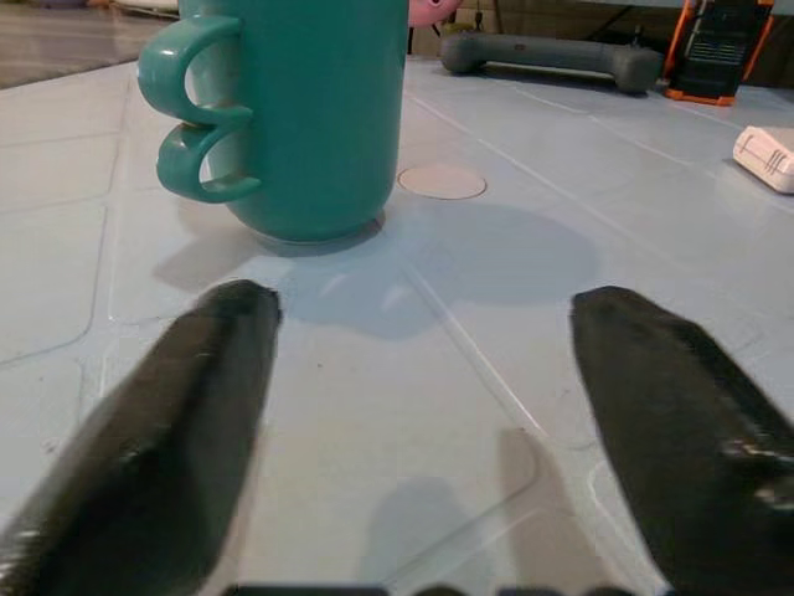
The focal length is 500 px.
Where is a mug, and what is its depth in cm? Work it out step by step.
Location: (293, 114)
Edge pixels: (184, 121), (400, 121)
Size in the image = 400 - 184 = 216 px
True size ~ 7.3 cm
Depth = focal length * true size / size in the image = 500 * 7.3 / 216 = 16.9 cm
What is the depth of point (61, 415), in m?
0.123
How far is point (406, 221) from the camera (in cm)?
22.0
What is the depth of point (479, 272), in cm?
18.7
